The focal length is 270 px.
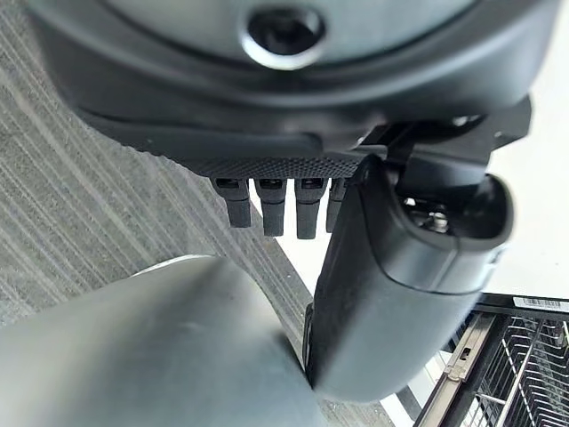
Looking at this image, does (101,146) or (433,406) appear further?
(101,146)

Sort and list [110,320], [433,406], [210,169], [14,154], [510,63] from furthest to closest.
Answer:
[14,154] → [433,406] → [210,169] → [110,320] → [510,63]

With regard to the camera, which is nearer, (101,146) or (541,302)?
(541,302)

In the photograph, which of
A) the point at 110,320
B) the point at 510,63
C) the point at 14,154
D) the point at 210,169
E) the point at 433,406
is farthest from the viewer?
the point at 14,154

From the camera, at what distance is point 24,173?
0.448 meters

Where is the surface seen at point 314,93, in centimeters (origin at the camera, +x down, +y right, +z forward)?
(-2.3, 0.3, 4.8)

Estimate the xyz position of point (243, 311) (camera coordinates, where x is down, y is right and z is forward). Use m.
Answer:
(0.027, -0.017, 0.084)

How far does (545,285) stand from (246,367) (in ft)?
1.291

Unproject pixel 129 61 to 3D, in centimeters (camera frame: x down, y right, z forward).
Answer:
(-2.7, -2.8, 4.5)

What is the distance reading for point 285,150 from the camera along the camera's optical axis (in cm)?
6.5

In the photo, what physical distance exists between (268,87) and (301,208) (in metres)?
0.111

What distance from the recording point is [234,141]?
0.200ft

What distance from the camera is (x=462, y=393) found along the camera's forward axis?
1.004 ft

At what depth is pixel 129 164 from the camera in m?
0.515

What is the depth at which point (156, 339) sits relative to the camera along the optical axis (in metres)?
0.062

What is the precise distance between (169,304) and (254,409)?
0.034 meters

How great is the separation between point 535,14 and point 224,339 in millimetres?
89

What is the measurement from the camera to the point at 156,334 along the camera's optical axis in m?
0.064

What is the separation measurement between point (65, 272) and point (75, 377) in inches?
21.76

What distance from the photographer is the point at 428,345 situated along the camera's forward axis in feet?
0.212

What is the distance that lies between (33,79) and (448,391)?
2.622ft

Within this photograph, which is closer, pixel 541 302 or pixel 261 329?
pixel 261 329

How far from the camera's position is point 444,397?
1.019 ft
